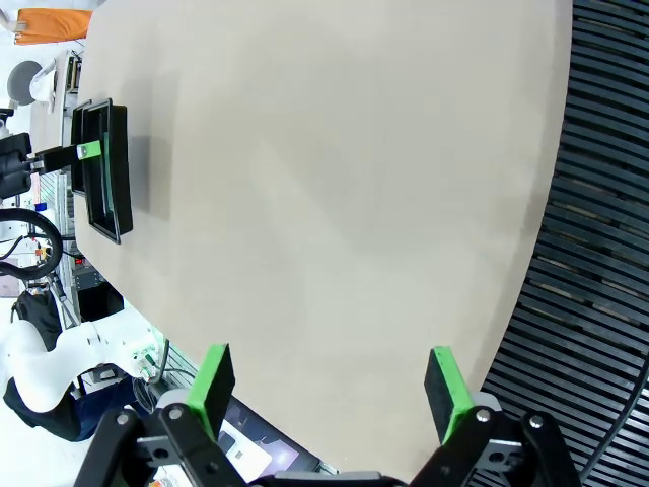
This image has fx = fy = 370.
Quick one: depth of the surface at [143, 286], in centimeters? 53.7 centimeters
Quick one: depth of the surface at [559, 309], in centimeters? 17.9 centimeters
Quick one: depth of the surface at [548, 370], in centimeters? 18.7 centimeters
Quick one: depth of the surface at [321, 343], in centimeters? 32.2 centimeters
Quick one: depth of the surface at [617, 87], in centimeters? 13.3 centimeters
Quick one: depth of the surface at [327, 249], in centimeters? 30.0 centimeters
